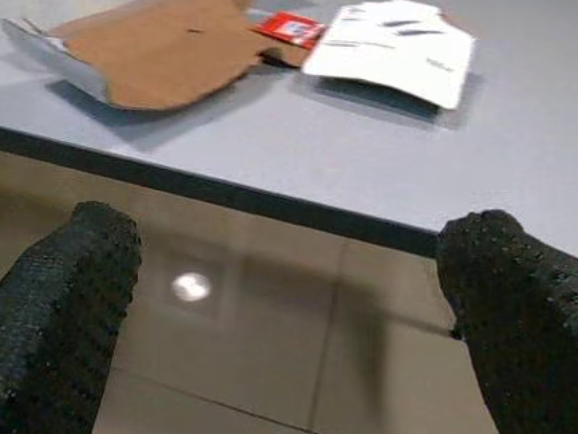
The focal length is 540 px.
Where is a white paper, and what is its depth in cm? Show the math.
Position in the image: (396, 43)
Endpoints: (327, 29), (469, 64)
Apparent span = √((469 − 327)² + (64 − 29)²) = 146 px
True span ≈ 10.3 cm
Depth = focal length × true span ÷ apparent span = 540 × 10.3 ÷ 146 = 38.1 cm
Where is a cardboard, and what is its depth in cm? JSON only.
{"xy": [155, 52], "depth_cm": 38.3}
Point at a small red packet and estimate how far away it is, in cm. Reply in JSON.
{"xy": [299, 30], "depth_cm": 45.0}
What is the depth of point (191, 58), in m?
0.37
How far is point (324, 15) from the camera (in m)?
0.51
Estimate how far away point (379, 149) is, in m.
0.31
